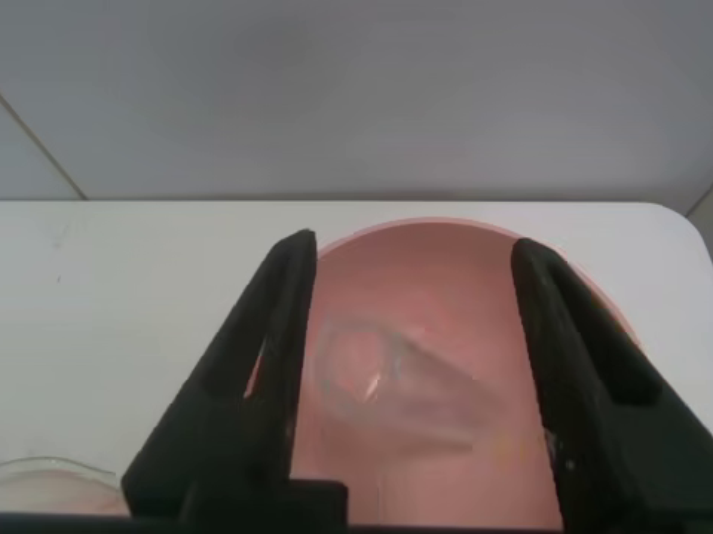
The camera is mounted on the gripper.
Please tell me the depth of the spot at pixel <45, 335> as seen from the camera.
0.267 m

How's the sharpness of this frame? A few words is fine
a bit soft and blurry

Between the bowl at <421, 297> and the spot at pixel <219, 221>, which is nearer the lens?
the bowl at <421, 297>

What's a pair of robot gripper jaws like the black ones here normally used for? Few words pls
grasping and holding objects

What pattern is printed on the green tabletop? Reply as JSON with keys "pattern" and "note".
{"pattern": null, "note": "The tabletop is white, not green, and has no printed pattern."}

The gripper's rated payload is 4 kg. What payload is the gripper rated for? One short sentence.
The gripper is rated for a 4 kg payload.

